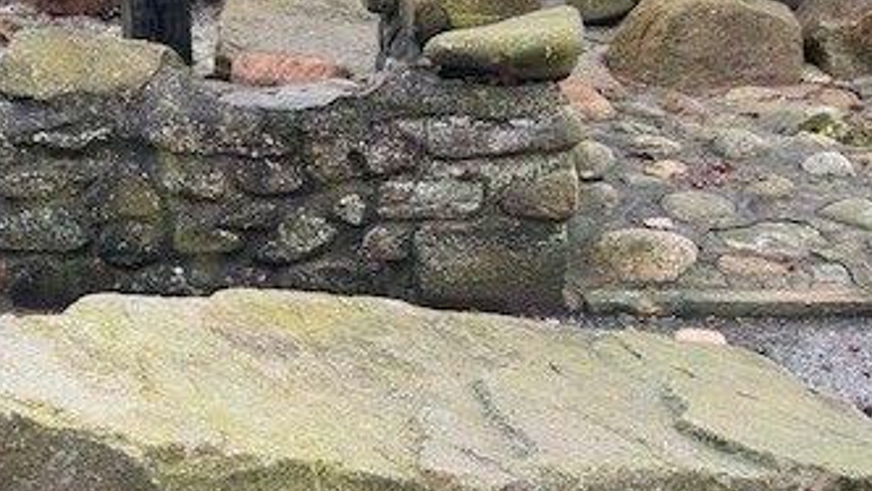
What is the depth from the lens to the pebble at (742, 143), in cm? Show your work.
Edge pixels: (711, 143), (766, 143)
Physical size across the line of sight ≈ 20.6 cm
Size in pixels = 766 − 711 = 55 px
Focal length ≈ 1440 px
Depth = focal length × physical size / size in pixels = 1440 × 20.6 / 55 = 539.3 cm
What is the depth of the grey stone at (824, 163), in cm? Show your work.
Edge pixels: (800, 165), (854, 165)
Physical size across the line of sight ≈ 19.3 cm
Size in pixels = 854 − 800 = 54 px
Depth = focal length × physical size / size in pixels = 1440 × 19.3 / 54 = 514.7 cm
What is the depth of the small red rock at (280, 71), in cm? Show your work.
Edge pixels: (229, 70), (345, 70)
Physical size across the line of sight ≈ 35.9 cm
Size in pixels = 345 − 229 = 116 px
Depth = focal length × physical size / size in pixels = 1440 × 35.9 / 116 = 445.7 cm
